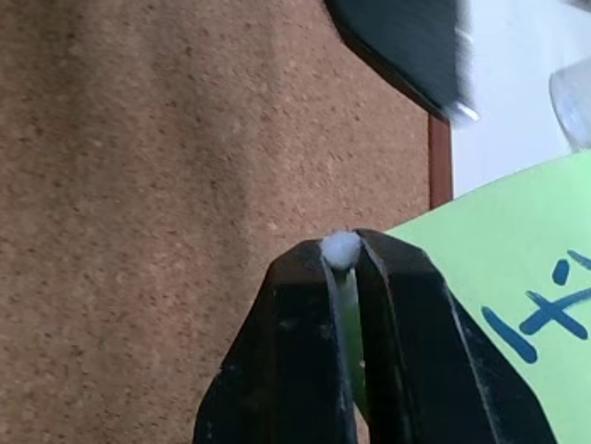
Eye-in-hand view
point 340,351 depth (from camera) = 7 cm
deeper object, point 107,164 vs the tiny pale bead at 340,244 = point 107,164
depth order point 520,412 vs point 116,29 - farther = point 116,29
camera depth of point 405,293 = 8 cm
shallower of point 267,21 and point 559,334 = point 559,334
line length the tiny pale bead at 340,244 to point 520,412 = 4 cm
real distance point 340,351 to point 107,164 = 12 cm
